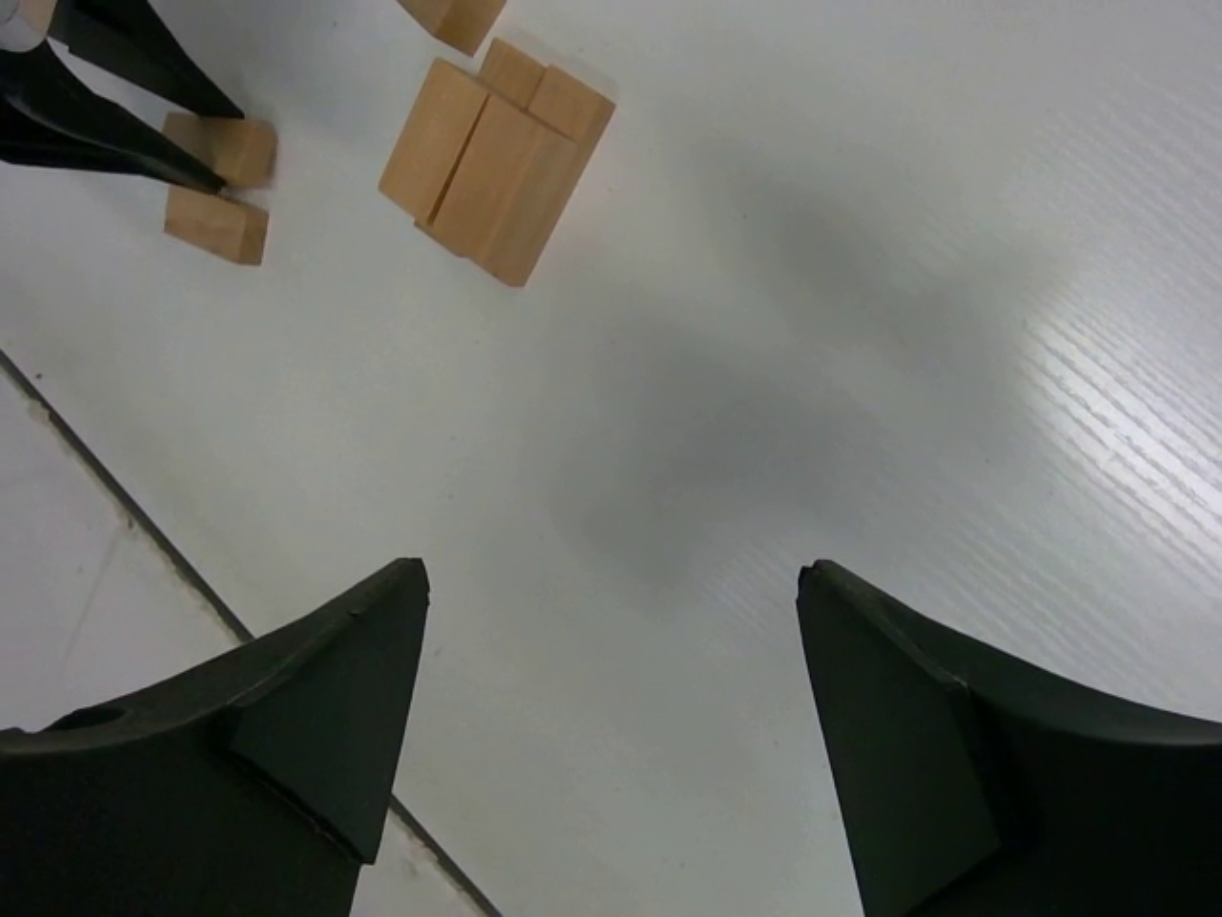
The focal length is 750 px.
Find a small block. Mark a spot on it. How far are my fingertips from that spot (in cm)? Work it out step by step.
Where the fingertips would meet: pixel (610, 577), depth ~ 14.9 cm
Small block: pixel (451, 100), depth ~ 25.0 cm
Ahead = object depth - fingertip depth = 25.0 - 14.9 = 10.1 cm
Right of the fingertips ~ -5.5 cm
Down from the fingertips ~ -14.5 cm
Distance = sqrt(ahead**2 + right**2 + down**2) = sqrt(10.1**2 + (-5.5)**2 + (-14.5)**2) = 18.5 cm
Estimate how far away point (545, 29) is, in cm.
27.2
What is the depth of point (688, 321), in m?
0.270
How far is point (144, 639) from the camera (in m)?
0.422
